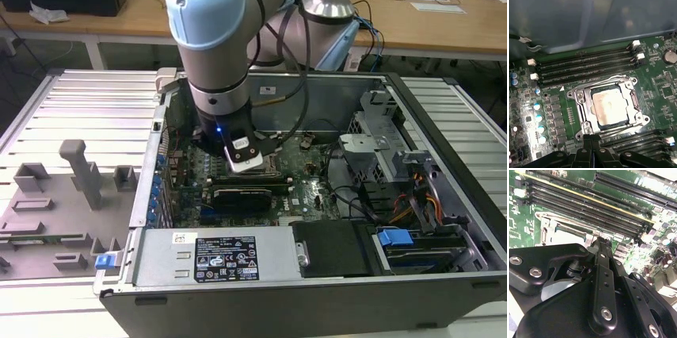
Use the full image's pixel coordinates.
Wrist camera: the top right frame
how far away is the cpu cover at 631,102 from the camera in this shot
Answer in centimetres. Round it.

Roughly 20 cm.

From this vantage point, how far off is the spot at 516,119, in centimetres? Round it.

Roughly 18 cm.

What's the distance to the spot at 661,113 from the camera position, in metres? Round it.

Roughly 0.21 m.

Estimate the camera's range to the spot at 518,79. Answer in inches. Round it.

Roughly 8 in.

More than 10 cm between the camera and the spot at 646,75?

Yes.

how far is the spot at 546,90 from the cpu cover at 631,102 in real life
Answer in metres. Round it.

Roughly 0.12 m.

